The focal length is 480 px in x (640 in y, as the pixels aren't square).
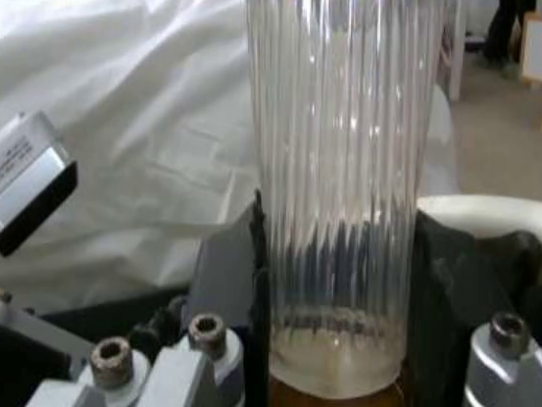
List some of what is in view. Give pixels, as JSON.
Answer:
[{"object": "clear ribbed plastic cup", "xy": [345, 127]}]

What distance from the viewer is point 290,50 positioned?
104mm

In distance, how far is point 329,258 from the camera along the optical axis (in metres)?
0.107

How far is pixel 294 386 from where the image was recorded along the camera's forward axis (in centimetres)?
10.9

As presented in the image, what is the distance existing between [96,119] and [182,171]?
0.270 ft

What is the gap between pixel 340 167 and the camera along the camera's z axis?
4.13 inches

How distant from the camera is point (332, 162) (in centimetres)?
10.5

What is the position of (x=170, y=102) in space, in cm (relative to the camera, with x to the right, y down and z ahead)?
(-9.3, -7.1, 45.1)

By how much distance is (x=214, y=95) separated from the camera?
46.3 cm

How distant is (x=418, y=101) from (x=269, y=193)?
1.46 inches

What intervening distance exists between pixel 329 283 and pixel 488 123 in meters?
2.347

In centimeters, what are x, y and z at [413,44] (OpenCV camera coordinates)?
(3.0, -2.5, 10.1)

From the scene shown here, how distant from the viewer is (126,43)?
451mm

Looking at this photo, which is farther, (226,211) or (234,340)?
(226,211)

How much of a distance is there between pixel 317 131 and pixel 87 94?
369 millimetres

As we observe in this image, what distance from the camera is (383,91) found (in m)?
0.102

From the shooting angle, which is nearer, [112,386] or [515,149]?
[112,386]

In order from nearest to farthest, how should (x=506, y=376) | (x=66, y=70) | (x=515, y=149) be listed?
(x=506, y=376), (x=66, y=70), (x=515, y=149)
